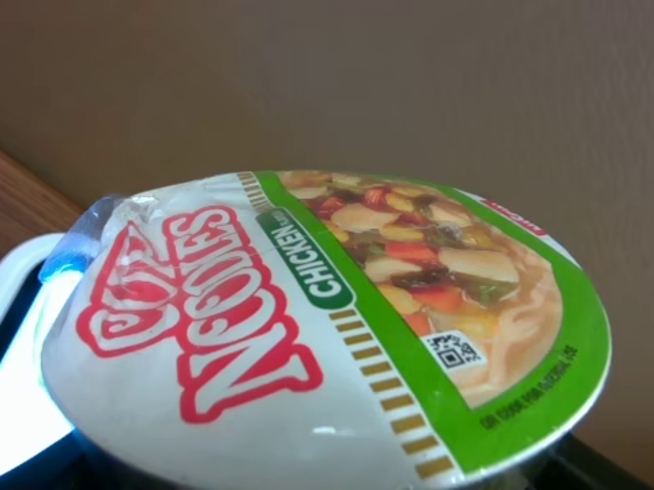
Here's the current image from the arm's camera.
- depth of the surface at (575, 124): 200mm.
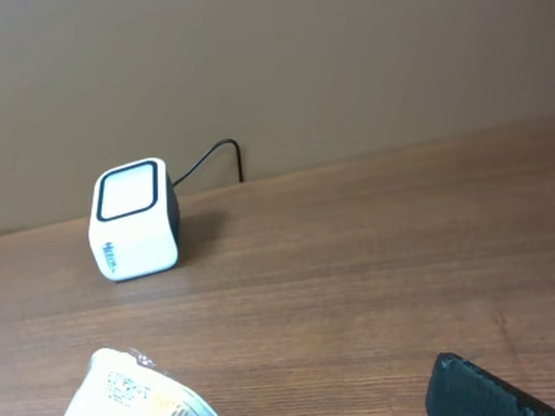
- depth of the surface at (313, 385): 328mm.
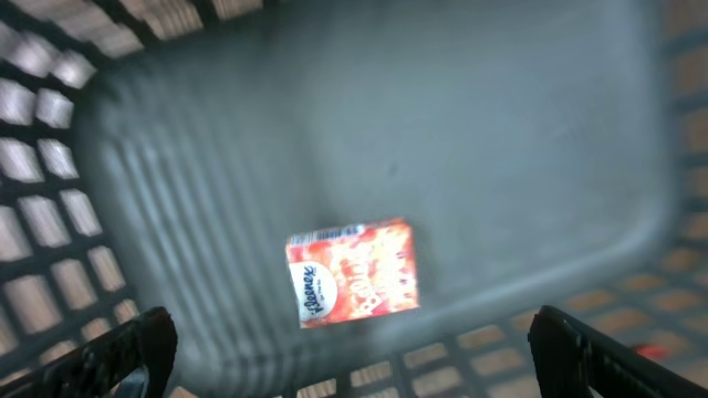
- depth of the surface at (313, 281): 233mm.
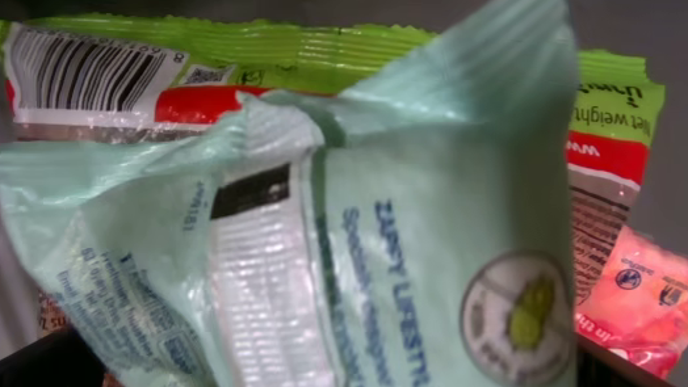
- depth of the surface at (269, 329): 60mm.
